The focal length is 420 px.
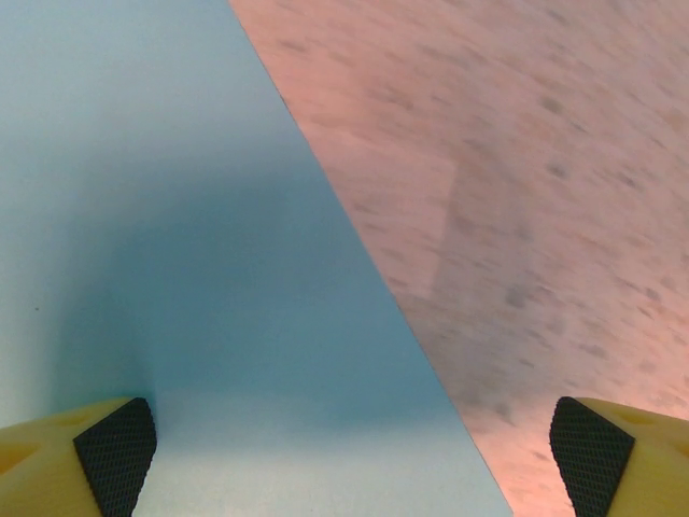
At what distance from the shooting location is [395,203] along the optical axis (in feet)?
0.34

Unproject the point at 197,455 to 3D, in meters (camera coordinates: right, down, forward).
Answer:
(-0.035, 0.045, 0.098)

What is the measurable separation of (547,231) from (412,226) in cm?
4.0

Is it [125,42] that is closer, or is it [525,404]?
[125,42]

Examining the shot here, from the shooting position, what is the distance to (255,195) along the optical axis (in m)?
0.10

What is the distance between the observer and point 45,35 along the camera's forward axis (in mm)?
84

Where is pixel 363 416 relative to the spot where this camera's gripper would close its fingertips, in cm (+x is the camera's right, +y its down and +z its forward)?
(0.3, 0.5, 1.5)

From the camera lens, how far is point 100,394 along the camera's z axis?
0.302ft

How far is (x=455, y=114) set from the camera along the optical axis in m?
0.11

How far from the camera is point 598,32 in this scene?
114 millimetres

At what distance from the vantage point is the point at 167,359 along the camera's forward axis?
3.74 inches

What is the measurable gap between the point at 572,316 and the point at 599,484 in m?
0.05

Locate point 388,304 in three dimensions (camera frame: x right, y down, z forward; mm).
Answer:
(11, 10, 107)

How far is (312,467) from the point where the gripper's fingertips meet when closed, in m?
0.02

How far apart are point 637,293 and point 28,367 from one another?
16.0 cm

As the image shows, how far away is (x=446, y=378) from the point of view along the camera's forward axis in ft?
0.37

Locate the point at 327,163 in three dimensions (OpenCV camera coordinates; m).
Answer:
(-0.004, -0.024, 0.100)

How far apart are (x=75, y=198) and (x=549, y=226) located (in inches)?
4.59

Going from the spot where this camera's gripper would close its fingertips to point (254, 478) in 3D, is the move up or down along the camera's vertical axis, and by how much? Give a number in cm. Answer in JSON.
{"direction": "down", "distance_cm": 1.8}

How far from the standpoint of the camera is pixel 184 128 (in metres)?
0.09

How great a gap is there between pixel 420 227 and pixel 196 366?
2.49 inches

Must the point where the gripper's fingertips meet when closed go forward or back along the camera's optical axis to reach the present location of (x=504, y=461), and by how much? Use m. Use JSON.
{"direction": "forward", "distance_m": 0.026}

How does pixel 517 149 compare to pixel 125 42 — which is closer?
pixel 125 42

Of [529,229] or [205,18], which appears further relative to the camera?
[529,229]

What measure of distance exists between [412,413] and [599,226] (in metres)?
0.07
